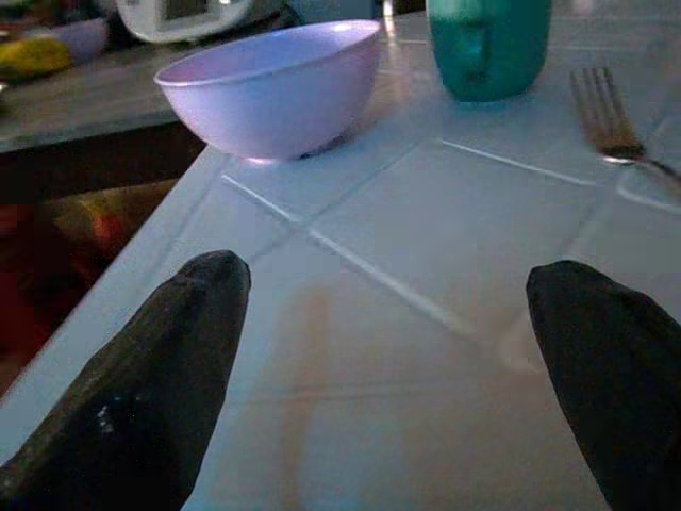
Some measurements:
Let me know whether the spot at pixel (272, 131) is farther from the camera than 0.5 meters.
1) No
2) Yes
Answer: 1) No
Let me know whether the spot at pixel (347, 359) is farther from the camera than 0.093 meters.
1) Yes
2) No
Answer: 1) Yes
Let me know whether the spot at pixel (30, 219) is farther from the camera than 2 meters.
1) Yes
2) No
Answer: 2) No
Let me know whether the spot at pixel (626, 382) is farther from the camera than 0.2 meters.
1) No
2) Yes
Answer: 1) No
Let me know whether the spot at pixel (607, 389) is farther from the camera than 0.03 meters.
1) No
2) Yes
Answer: 2) Yes
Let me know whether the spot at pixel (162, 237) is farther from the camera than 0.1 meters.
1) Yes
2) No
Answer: 1) Yes
